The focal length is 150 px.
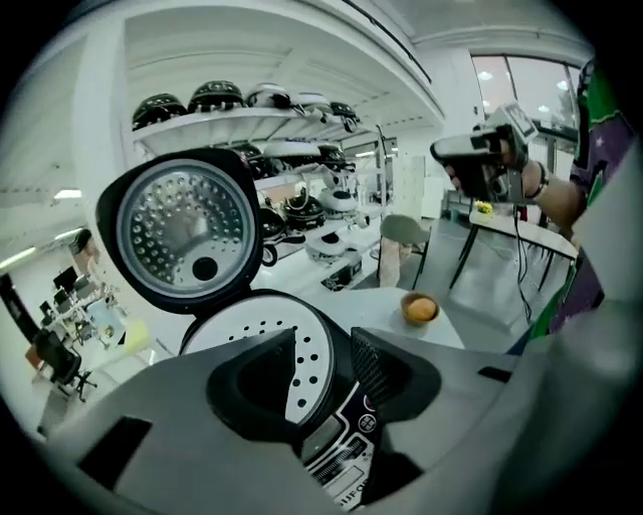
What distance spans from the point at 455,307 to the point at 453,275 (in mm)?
595

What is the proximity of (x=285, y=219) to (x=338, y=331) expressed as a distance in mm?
1194

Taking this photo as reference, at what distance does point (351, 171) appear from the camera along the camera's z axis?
113.7cm

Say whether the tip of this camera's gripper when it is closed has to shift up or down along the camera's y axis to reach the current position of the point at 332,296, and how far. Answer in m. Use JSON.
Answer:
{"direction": "down", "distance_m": 0.095}

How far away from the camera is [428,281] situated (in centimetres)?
156.0

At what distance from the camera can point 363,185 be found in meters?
5.130

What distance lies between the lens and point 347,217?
136.3cm

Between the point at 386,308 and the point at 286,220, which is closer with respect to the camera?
the point at 386,308

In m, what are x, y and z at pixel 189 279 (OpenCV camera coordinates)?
(-0.240, 0.042, 0.223)

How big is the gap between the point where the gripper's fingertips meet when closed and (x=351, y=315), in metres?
0.389

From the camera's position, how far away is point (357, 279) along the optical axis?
1.955m

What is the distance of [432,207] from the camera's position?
3.469 metres

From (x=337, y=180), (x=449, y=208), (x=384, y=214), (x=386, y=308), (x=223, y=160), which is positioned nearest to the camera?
(x=223, y=160)

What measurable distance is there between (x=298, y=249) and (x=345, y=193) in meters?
0.871

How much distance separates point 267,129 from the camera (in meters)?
0.959

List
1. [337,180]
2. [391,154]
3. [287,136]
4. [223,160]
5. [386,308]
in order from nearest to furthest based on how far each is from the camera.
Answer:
[223,160], [386,308], [337,180], [287,136], [391,154]

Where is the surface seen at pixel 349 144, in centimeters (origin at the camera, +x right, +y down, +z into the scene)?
(105.5, -429.7, 501.0)

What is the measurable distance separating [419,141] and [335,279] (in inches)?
180.93

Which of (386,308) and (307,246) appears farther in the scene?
(307,246)

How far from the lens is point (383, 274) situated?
1.604 meters

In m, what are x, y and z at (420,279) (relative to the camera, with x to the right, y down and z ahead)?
(1.183, 0.274, 1.622)

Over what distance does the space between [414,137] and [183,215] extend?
536.5cm

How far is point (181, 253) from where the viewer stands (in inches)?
7.96

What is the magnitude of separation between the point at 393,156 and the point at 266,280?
5.293 meters

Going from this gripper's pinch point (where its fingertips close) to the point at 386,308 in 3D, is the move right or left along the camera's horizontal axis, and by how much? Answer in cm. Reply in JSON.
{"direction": "right", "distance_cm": 20.6}

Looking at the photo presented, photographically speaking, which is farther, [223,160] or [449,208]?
[449,208]

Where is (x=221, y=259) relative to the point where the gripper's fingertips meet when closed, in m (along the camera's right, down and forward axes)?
(-0.198, -0.048, 0.148)
